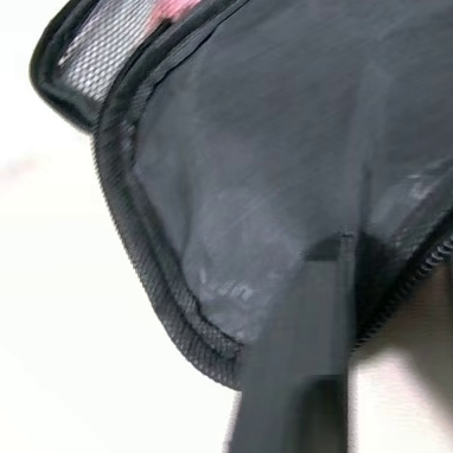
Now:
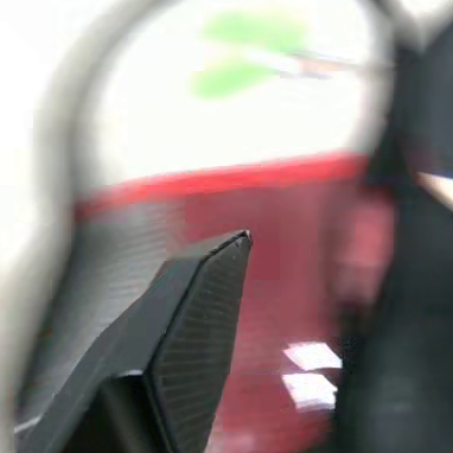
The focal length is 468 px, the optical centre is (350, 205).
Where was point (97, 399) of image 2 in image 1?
on the gripper
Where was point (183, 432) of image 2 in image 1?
on the gripper
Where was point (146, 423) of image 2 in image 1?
on the gripper
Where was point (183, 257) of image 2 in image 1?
on the gripper
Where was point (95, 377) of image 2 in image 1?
on the gripper
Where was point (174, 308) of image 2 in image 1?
on the gripper
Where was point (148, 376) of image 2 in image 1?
on the gripper
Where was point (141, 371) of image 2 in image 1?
on the gripper
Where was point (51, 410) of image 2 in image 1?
on the gripper
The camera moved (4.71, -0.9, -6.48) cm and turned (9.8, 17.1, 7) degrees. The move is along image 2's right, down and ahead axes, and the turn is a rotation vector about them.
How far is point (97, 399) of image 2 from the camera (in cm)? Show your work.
In image 1: it moves with the camera, so can't triangulate
Estimated depth ≈ 5.6 cm
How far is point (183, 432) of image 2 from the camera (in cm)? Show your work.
In image 1: it moves with the camera, so can't triangulate
Estimated depth ≈ 6.7 cm
